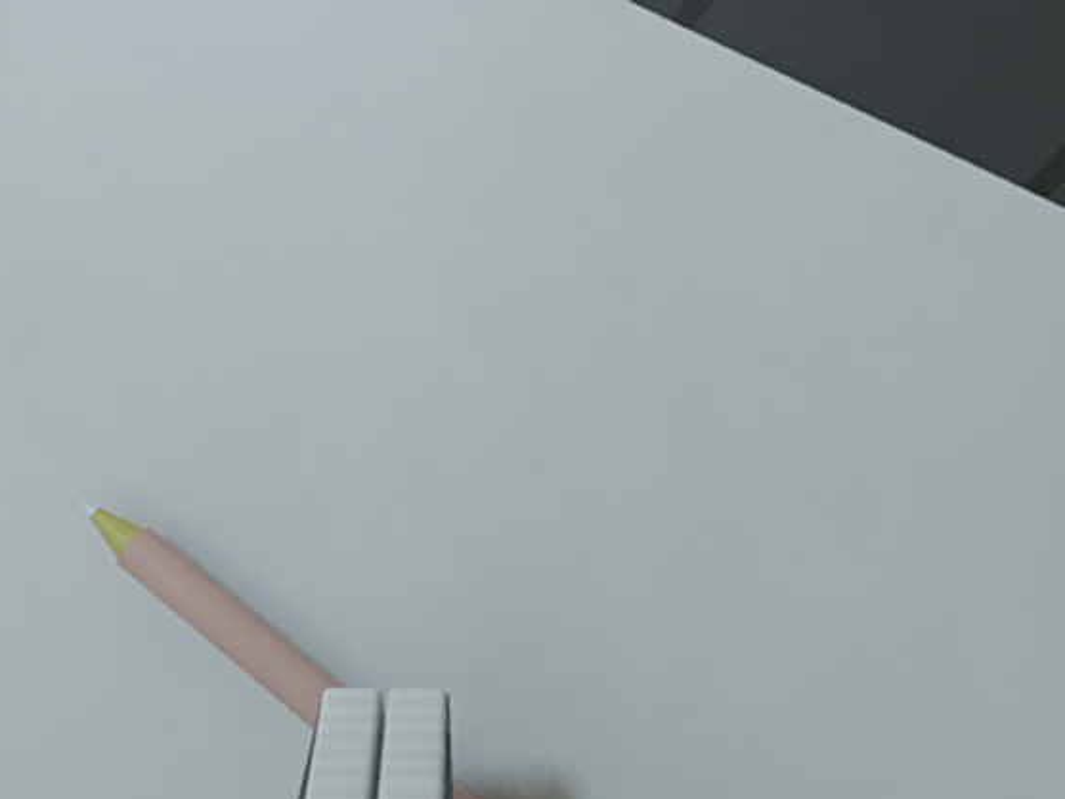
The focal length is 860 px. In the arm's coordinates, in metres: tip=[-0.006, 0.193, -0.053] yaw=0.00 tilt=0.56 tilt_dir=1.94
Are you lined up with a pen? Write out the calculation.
Pen: pixel (303, 696)
Going straight down, the gripper lands at: (428, 673)
Offset right in the image ≈ -0.019 m
Offset up in the image ≈ -0.003 m
Image right, in the arm's axes = (cos(yaw), sin(yaw)) = (cos(0.00), sin(0.00)) = (1.000, 0.000)
Image up, in the arm's axes = (-sin(yaw), cos(yaw)) = (0.000, 1.000)
Move = offset right × image right + offset up × image up = -0.019 × (1.000, 0.000) + (-0.003) × (0.000, 1.000) = (-0.019, -0.003) m
New position = tip + move = (-0.006, 0.193) + (-0.019, -0.003) = (-0.025, 0.190) m
Distance to move = √((-0.019)² + (-0.003)²) = 0.019 m
Lined up (within 0.02 m)? 0.019 < 0.02, so yes
